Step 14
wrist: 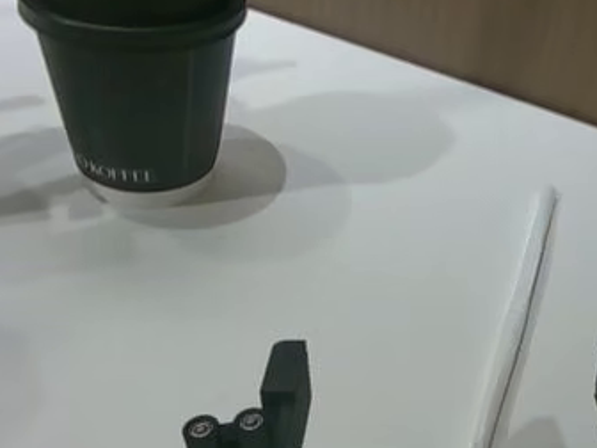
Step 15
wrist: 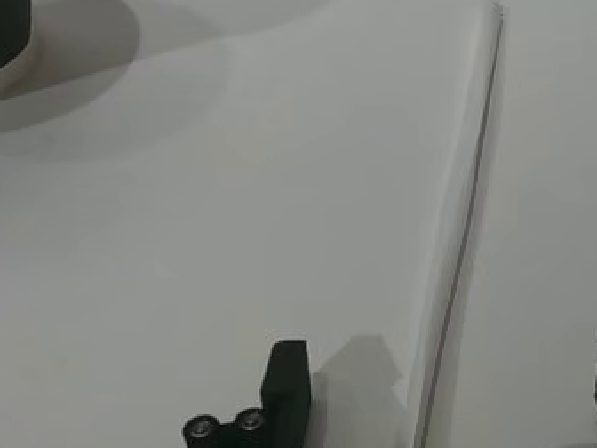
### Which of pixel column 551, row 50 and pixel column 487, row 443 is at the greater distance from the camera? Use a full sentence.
As for pixel column 551, row 50 and pixel column 487, row 443, the farther away is pixel column 551, row 50.

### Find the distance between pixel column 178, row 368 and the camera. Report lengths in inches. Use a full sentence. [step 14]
The camera is separated from pixel column 178, row 368 by 10.7 inches.

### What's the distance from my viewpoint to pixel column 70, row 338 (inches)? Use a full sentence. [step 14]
The range from the camera to pixel column 70, row 338 is 11.0 inches.

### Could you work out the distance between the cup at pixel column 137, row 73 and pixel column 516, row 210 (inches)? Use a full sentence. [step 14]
Taking depth into account, the cup at pixel column 137, row 73 and pixel column 516, row 210 are 7.9 inches apart.

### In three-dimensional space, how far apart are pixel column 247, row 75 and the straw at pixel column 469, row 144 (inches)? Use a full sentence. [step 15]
The 3D distance between pixel column 247, row 75 and the straw at pixel column 469, row 144 comes to 3.4 inches.

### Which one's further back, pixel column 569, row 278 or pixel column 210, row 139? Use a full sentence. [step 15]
For pixel column 569, row 278 versus pixel column 210, row 139, the deeper object is pixel column 210, row 139.

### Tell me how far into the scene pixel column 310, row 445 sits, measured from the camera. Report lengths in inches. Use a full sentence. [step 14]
From where the picture was taken, pixel column 310, row 445 is about 9.8 inches away.

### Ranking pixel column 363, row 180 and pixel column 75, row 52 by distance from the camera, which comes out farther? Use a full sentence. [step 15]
In terms of distance to the camera, between pixel column 363, row 180 and pixel column 75, row 52 the larger belongs to pixel column 75, row 52.

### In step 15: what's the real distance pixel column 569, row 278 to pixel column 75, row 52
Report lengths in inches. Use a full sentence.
Measured point to point, pixel column 569, row 278 and pixel column 75, row 52 are 7.8 inches apart.

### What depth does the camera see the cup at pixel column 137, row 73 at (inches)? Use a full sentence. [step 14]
Seen from the camera, the cup at pixel column 137, row 73 lies at a depth of 11.1 inches.

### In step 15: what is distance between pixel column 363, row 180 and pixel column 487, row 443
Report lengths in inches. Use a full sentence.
The 3D distance between pixel column 363, row 180 and pixel column 487, row 443 comes to 3.7 inches.

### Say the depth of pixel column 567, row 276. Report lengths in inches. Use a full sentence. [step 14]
The estimated depth of pixel column 567, row 276 from the camera is 12.8 inches.

